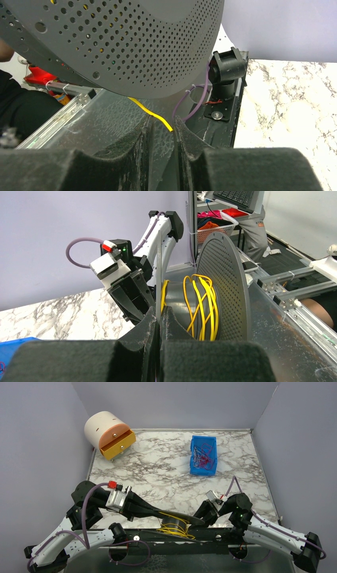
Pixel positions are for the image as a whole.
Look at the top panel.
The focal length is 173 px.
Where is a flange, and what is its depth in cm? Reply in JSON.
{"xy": [119, 44], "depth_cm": 9.3}
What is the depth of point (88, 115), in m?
0.58
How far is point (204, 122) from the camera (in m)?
0.47
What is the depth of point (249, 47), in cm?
69.0
